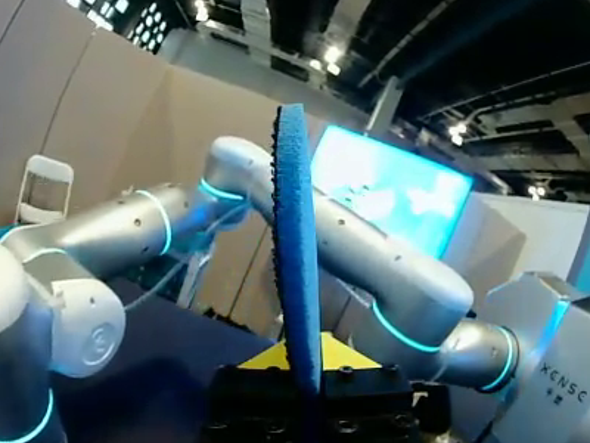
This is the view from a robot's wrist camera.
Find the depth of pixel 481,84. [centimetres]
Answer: roughly 515.3 cm
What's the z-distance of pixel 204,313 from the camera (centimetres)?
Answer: roughly 243.2 cm
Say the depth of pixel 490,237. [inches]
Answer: roughly 92.0 in
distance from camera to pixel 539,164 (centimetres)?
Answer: roughly 578.7 cm
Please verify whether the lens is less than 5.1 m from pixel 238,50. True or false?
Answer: false
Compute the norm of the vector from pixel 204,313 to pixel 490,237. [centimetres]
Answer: roughly 253.0 cm
